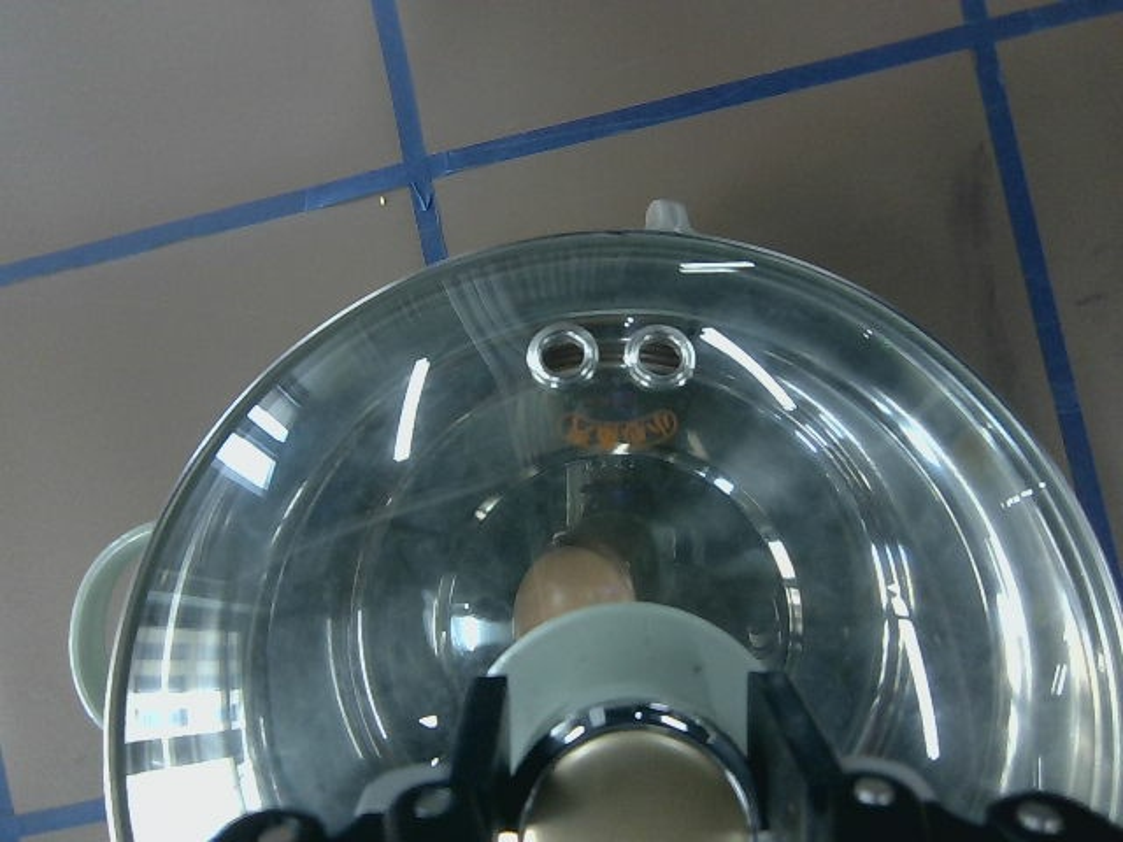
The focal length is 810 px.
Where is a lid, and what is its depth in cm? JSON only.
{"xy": [692, 421], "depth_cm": 25.3}
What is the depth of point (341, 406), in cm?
22.0
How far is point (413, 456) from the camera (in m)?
0.249
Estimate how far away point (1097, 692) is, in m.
0.189
